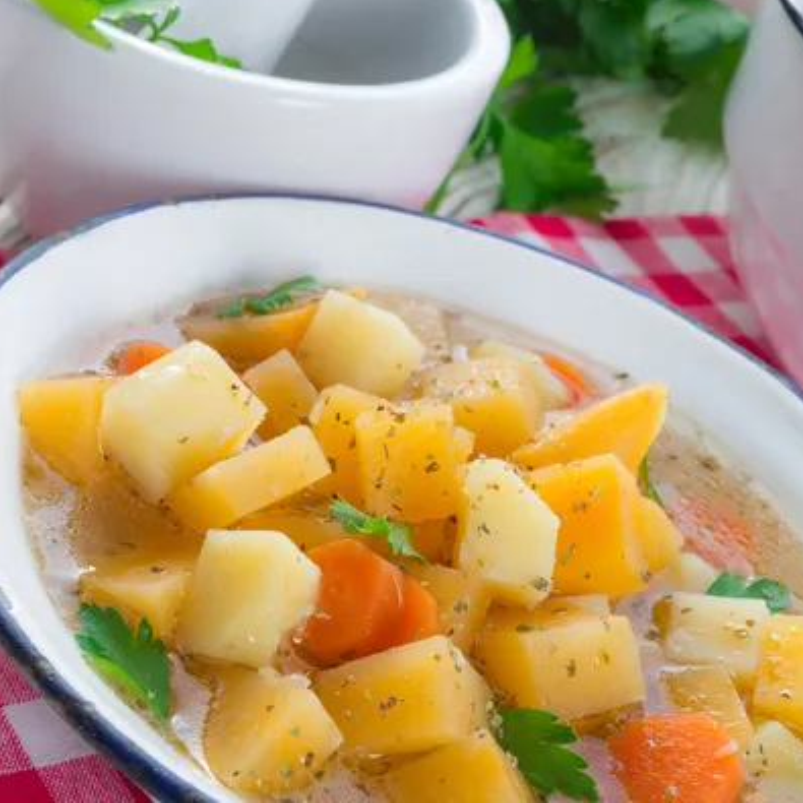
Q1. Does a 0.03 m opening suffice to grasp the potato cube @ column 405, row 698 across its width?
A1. yes

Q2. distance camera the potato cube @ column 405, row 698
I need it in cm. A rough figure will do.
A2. 33 cm

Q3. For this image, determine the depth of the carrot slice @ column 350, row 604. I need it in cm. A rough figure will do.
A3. 34 cm

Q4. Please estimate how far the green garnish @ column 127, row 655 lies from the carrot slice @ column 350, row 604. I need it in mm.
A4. 36 mm

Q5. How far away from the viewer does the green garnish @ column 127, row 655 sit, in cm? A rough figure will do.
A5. 33 cm

